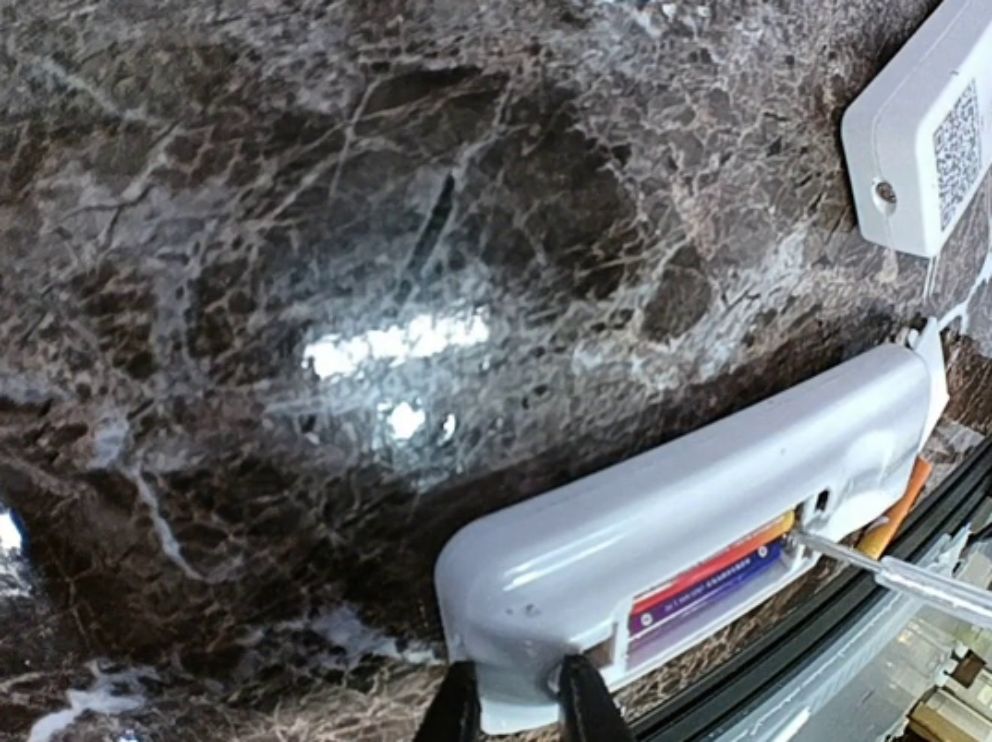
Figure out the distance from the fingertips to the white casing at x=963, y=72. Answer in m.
about 0.149 metres
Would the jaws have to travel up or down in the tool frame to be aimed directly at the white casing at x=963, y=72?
up
